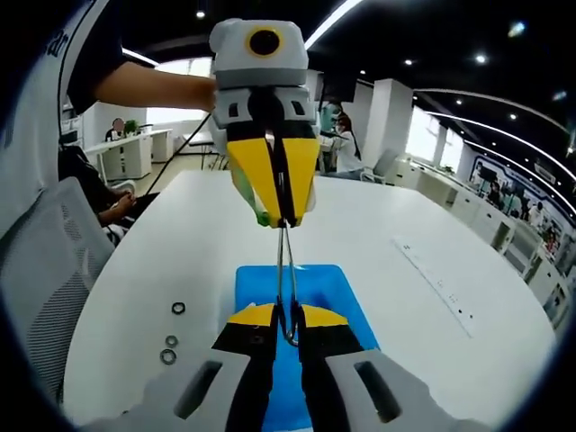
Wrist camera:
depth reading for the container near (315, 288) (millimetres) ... 229
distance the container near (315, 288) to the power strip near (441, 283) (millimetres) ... 272
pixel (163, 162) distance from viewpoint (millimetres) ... 3294
